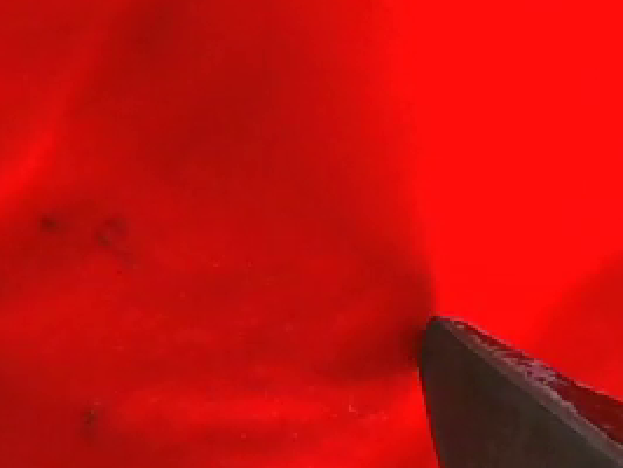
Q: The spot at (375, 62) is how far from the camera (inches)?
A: approx. 5.4 inches
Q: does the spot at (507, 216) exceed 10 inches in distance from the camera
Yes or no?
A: no
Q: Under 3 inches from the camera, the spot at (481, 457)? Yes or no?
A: no
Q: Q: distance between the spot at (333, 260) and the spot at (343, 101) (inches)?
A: approx. 1.0 inches
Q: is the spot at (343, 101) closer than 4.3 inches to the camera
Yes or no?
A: no
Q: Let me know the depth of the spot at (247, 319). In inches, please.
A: approx. 5.8 inches
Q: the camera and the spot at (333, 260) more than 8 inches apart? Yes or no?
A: no
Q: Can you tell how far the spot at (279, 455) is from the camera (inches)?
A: approx. 6.2 inches
